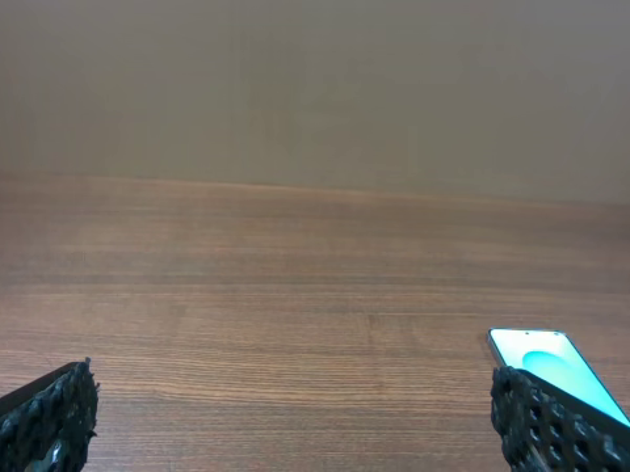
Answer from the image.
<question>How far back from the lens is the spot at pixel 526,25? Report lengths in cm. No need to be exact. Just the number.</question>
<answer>54</answer>
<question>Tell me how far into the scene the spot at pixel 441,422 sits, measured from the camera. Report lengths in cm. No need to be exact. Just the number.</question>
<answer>30</answer>
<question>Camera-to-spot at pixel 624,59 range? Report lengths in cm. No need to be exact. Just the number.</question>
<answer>56</answer>
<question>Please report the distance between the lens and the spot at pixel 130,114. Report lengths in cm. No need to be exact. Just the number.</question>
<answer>57</answer>
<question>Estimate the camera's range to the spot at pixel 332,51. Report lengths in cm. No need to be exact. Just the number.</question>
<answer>54</answer>
